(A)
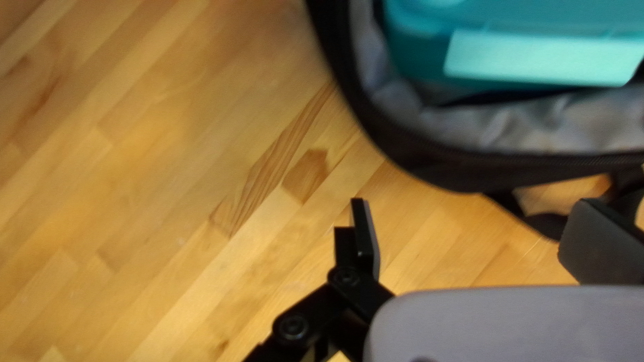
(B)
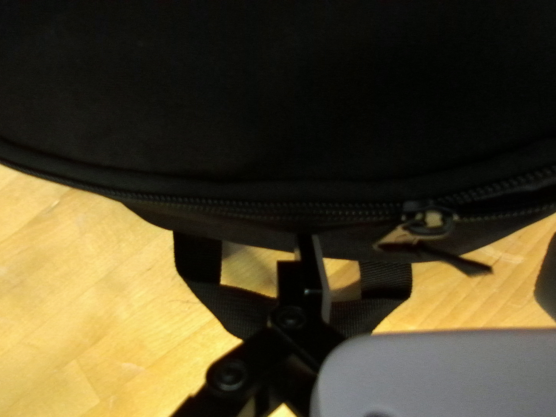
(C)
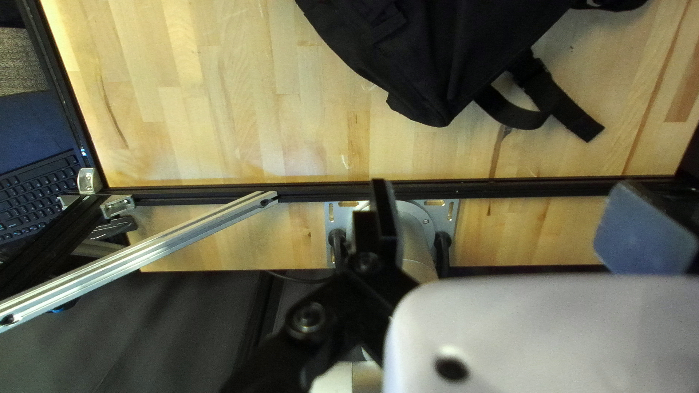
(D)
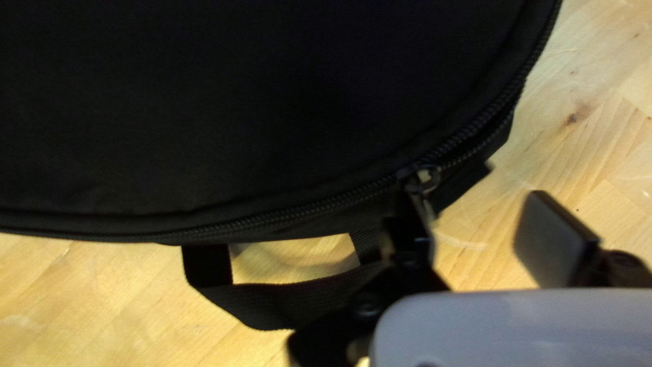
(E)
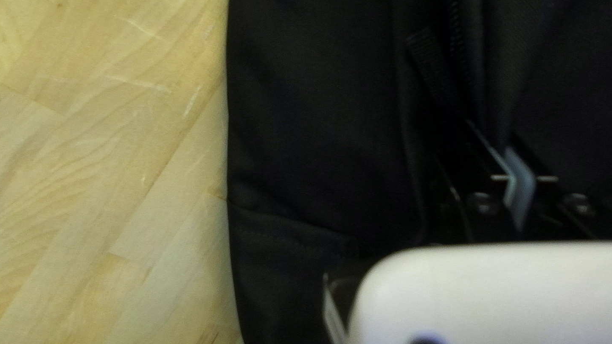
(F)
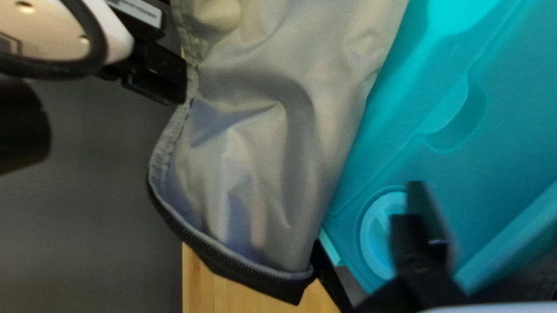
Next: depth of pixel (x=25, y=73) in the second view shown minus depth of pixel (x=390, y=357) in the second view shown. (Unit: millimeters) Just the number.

41

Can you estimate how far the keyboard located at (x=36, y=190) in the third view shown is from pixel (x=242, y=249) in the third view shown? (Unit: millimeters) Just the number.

484

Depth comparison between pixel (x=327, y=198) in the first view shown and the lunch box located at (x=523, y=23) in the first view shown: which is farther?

pixel (x=327, y=198) in the first view shown

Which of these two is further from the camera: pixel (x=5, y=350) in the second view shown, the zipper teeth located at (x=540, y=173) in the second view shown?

pixel (x=5, y=350) in the second view shown

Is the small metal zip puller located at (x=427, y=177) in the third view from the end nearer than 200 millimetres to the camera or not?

Yes

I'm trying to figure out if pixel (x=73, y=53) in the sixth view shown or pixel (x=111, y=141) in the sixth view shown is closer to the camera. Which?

pixel (x=73, y=53) in the sixth view shown

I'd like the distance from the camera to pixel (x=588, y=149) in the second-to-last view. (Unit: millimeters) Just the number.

207

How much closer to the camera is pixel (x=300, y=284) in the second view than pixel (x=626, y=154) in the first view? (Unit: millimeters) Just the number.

65

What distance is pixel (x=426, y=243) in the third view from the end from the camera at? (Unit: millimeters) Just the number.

118

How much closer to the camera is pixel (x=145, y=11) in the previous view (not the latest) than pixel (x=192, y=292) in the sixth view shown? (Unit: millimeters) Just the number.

313

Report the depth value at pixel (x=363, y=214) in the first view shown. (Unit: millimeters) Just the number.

130

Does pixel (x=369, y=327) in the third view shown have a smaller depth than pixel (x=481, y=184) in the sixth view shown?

Yes

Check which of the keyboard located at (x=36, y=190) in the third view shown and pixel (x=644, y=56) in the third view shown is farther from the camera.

keyboard located at (x=36, y=190) in the third view shown

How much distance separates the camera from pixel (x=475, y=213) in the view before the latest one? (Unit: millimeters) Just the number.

119

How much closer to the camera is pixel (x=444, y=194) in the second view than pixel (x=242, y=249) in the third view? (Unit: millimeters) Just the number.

473

